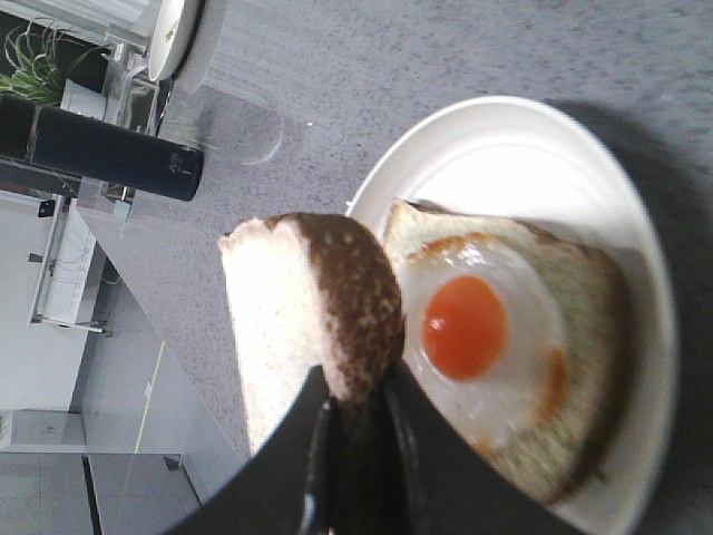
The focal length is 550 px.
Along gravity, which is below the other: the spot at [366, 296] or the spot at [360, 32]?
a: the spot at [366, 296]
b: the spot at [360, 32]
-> b: the spot at [360, 32]
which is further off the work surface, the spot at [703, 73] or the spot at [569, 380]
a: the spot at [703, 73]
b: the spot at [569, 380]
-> b: the spot at [569, 380]
